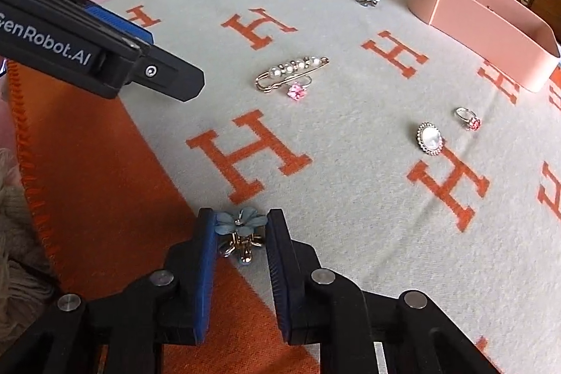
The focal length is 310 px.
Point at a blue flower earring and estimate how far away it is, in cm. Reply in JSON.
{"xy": [238, 229], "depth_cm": 12.3}
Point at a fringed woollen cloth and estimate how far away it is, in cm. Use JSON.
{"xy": [473, 206], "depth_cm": 12.8}
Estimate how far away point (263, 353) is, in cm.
9.7
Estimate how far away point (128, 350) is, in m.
0.05
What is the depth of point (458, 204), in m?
0.13
